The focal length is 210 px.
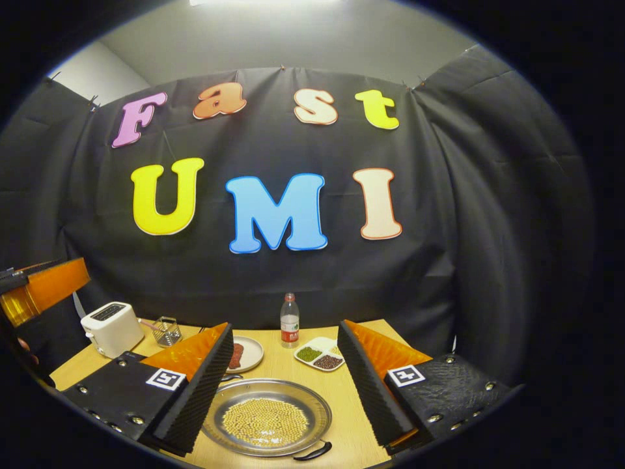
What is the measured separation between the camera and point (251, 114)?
673 millimetres

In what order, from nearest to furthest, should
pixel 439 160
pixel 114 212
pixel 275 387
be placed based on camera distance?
pixel 275 387, pixel 114 212, pixel 439 160

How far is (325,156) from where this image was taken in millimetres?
725

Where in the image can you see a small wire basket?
(166,330)

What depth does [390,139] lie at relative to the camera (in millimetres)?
757

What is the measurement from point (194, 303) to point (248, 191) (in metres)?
0.533

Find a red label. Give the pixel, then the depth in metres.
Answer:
(290, 336), 0.604 metres

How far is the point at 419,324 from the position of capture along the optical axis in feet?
2.472

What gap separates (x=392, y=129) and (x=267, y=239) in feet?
2.449

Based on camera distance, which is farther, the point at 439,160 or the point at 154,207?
the point at 439,160

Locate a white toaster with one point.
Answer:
(111, 327)

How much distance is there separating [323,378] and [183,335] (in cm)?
54.3

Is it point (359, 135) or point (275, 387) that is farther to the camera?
point (359, 135)

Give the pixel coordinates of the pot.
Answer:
(265, 416)

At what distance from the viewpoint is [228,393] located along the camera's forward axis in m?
0.321

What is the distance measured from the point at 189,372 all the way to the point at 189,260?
0.722m

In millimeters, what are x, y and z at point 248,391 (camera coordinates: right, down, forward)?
(-133, 424, 343)

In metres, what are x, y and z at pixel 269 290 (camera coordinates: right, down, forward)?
(-0.151, 0.230, 0.723)

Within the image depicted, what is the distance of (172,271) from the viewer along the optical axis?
2.139 feet

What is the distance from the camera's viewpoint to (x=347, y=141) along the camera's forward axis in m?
0.735

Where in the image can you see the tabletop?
[359,416]

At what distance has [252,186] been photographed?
689 mm
